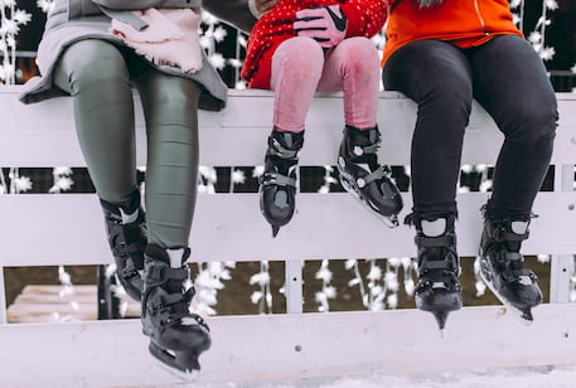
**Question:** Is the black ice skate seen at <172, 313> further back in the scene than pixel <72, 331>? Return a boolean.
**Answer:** False

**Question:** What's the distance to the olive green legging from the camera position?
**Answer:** 182 centimetres

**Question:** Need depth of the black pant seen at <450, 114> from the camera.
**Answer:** 194 centimetres

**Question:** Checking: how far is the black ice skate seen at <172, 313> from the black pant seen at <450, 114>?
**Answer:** 76 centimetres

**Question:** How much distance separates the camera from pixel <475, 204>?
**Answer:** 225 centimetres

